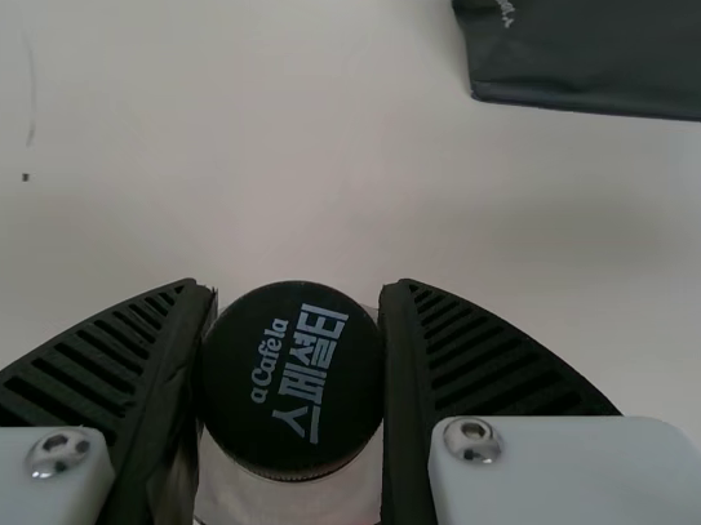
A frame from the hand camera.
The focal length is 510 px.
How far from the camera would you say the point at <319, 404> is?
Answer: 3.9 in.
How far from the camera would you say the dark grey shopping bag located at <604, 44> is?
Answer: 16.6 in.
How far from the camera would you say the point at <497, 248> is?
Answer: 16.2 in.
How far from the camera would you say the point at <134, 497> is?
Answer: 2.6 in.
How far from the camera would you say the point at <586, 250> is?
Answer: 17.0 in.
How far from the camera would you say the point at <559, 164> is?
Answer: 18.2 in.
